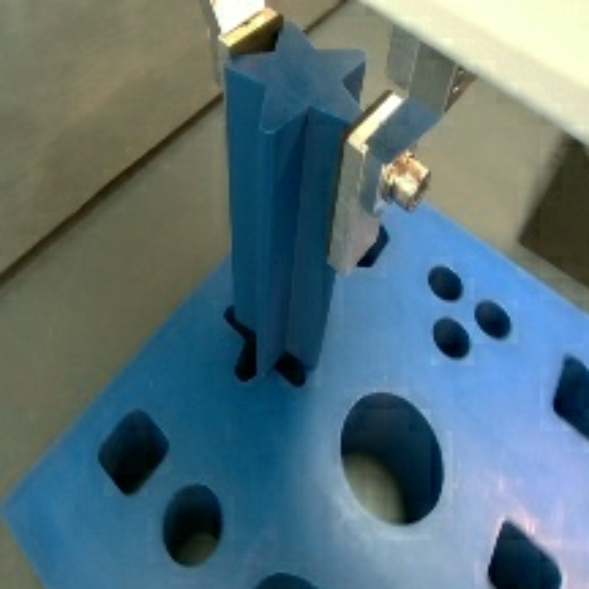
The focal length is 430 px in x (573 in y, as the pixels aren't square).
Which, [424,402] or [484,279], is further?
[484,279]

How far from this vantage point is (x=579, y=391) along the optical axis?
21.9 cm

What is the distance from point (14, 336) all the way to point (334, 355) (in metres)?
0.188

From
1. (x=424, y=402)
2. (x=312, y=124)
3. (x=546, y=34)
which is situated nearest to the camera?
(x=546, y=34)

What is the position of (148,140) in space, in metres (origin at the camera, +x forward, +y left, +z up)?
(0.323, 0.113, 0.090)

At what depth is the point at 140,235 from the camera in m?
0.289

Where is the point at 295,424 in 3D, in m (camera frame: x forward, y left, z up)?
(0.184, 0.000, -0.041)

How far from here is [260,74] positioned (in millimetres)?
122

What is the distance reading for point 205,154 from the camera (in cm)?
33.7

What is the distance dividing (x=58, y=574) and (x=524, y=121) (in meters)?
0.447

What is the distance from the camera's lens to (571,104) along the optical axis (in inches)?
2.71

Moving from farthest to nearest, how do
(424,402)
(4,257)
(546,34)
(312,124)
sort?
(4,257), (424,402), (312,124), (546,34)

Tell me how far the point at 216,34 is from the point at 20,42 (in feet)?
0.696

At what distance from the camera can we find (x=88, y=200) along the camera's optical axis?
29.3 centimetres

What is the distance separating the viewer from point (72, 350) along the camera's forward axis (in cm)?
24.2

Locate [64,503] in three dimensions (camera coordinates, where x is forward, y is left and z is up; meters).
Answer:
(0.157, 0.087, -0.059)

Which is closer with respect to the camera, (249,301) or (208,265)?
(249,301)

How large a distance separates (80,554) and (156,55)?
275 millimetres

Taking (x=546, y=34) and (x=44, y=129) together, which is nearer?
(x=546, y=34)

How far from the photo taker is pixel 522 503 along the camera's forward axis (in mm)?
179

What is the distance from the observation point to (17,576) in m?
0.186

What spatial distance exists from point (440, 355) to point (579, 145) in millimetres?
160

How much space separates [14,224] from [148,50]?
0.140 meters
